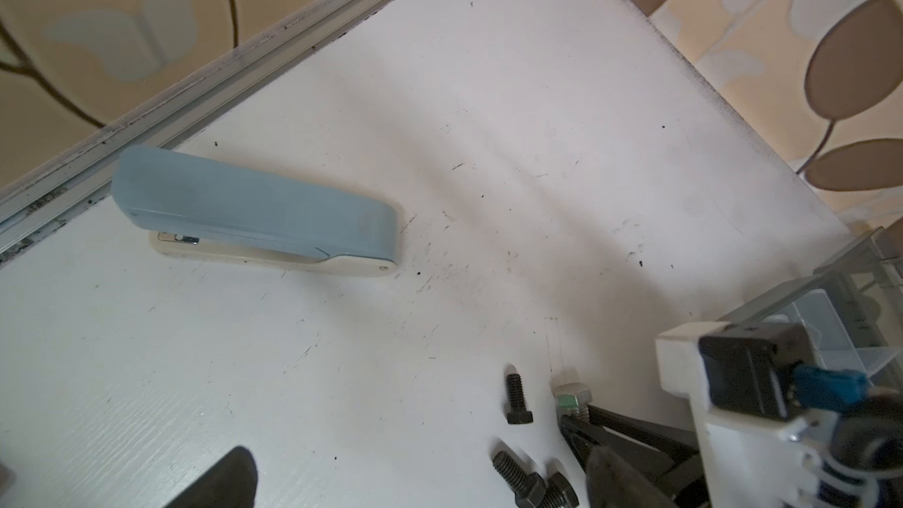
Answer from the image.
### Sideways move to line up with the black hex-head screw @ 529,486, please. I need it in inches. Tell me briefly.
Approximately 2.9 in right.

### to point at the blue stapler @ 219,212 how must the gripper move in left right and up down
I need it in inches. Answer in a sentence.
Move 4.0 in left and 1.5 in up.

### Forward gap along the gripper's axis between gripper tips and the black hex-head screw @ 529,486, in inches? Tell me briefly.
Approx. 3.1 in.

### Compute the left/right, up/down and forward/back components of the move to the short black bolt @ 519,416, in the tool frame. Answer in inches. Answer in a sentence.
Shift 2.8 in right, 4.0 in down and 4.3 in forward.

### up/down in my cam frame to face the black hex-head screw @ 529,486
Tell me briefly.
Down.

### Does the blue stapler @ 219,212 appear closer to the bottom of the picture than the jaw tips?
No.

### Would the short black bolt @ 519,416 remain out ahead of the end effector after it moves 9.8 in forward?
no

